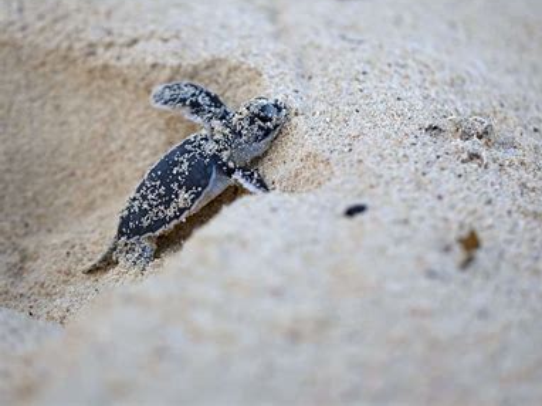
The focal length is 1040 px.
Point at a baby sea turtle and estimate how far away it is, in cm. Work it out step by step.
Position in the image: (193, 168)
Edges: (91, 271), (256, 98)
Apparent size = sqrt((256 - 91)**2 + (271 - 98)**2) = 239 px
Physical size ~ 7.8 cm
Distance from the camera = focal length * physical size / apparent size = 1040 * 7.8 / 239 = 33.9 cm
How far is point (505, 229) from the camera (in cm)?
29.7
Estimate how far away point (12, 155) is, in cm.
38.1
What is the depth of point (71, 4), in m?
0.41
